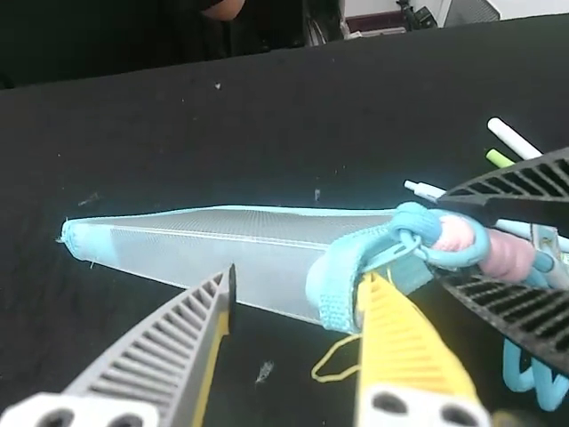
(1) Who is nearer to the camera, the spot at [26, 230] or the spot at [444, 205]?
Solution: The spot at [444, 205].
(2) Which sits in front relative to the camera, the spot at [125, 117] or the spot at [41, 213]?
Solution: The spot at [41, 213].
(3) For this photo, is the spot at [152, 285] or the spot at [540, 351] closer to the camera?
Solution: The spot at [540, 351].
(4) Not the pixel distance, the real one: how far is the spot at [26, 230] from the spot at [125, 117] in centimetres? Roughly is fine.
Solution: 16 cm.
